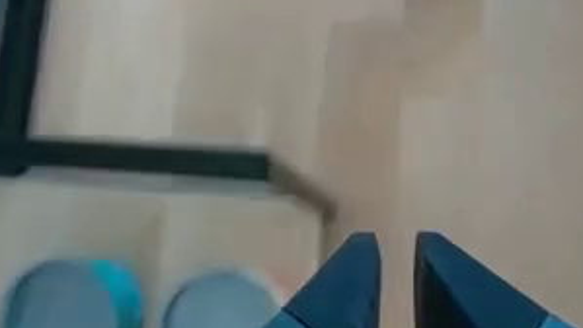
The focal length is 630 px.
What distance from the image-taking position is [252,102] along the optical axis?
1.303 ft

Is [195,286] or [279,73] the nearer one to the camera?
[195,286]

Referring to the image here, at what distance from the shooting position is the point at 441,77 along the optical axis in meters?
0.377

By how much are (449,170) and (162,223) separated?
16.6cm

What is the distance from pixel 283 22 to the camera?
0.402 metres

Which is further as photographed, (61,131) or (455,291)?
(61,131)

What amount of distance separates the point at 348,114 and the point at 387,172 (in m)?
0.043

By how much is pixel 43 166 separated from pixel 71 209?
0.148m

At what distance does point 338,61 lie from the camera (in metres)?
0.391

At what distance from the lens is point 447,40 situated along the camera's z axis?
380 millimetres

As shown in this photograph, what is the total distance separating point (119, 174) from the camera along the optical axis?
0.712ft

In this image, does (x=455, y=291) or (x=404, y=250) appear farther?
(x=404, y=250)

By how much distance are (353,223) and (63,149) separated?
19.7cm

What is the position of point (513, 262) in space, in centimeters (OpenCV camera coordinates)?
(12.7, 5.6, 35.4)

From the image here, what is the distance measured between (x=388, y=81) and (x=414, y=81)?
0.015m

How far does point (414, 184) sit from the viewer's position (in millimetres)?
371

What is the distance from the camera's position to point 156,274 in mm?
346

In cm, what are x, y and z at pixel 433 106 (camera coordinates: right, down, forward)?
(8.6, -3.5, 37.6)

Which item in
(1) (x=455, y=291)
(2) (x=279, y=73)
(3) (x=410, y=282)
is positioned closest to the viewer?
(1) (x=455, y=291)

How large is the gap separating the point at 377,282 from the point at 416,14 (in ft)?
1.067

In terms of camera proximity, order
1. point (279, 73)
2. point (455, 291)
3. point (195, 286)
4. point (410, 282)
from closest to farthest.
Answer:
point (455, 291)
point (195, 286)
point (410, 282)
point (279, 73)

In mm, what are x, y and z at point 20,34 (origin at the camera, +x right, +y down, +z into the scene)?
(-179, -86, 428)

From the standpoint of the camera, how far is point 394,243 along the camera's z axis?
368 millimetres
